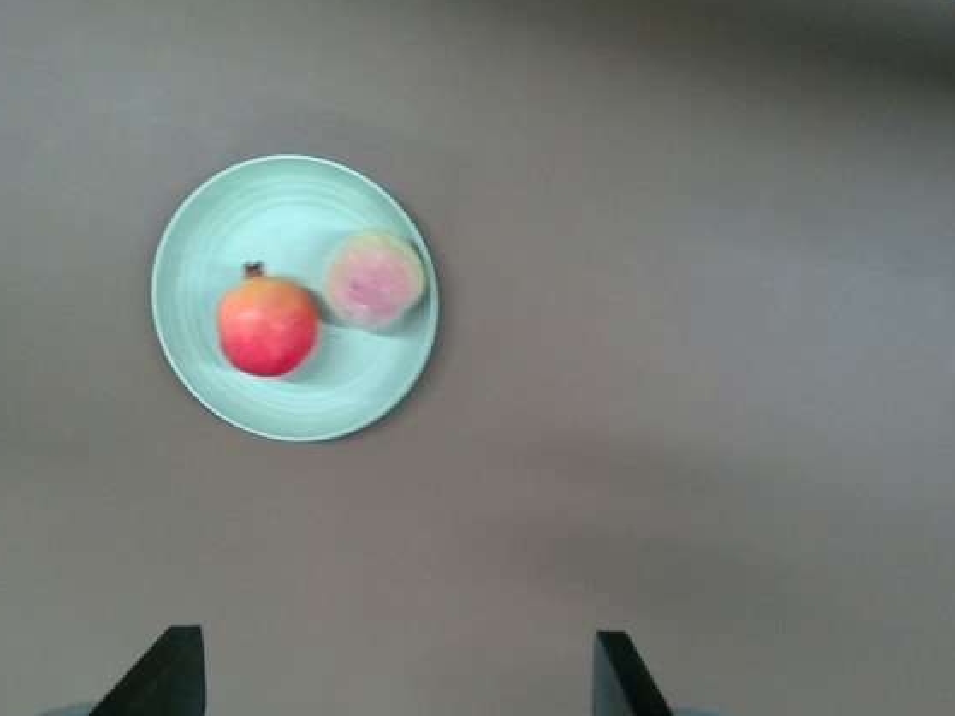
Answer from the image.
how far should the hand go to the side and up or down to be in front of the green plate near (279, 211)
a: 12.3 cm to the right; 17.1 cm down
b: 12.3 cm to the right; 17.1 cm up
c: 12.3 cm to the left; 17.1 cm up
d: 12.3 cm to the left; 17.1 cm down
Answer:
c
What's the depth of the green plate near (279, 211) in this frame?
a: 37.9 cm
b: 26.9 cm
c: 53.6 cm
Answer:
c
